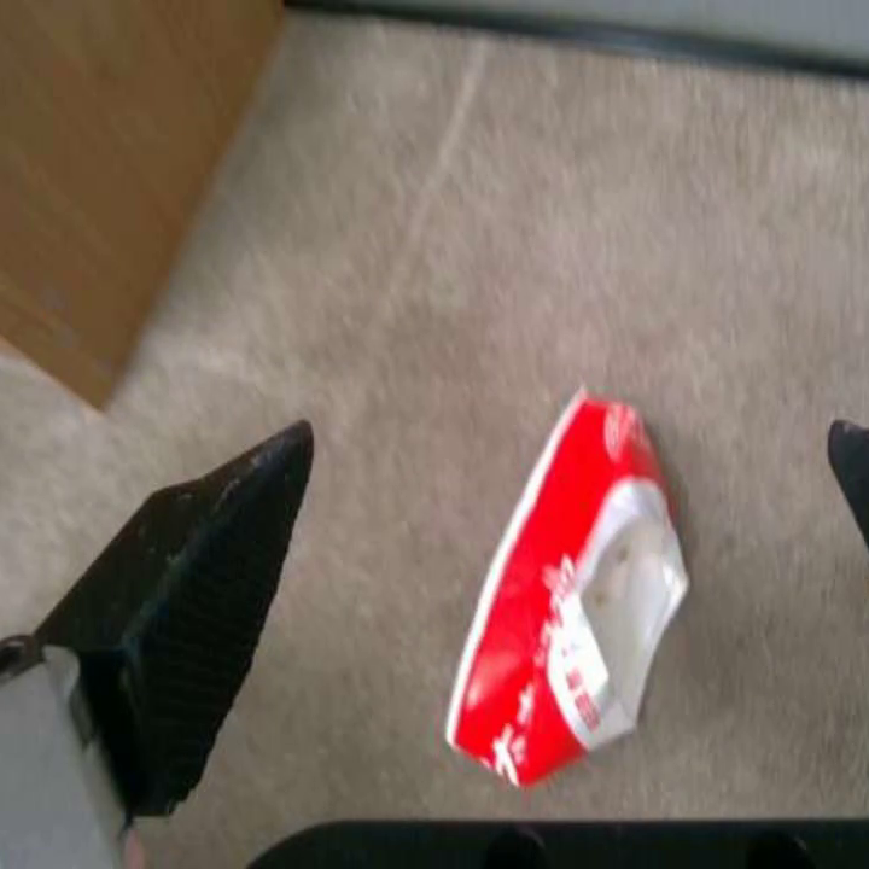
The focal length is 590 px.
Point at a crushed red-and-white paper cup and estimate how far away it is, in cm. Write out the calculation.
Position in the image: (587, 583)
Edges: (492, 564), (664, 630)
Apparent span = √((664 − 492)² + (630 − 564)²) = 184 px
Actual span ≈ 9.1 cm
Depth = focal length × actual span ÷ apparent span = 590 × 9.1 ÷ 184 = 29.2 cm
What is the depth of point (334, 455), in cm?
37.4
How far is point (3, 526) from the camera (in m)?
0.414
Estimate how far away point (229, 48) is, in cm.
48.5
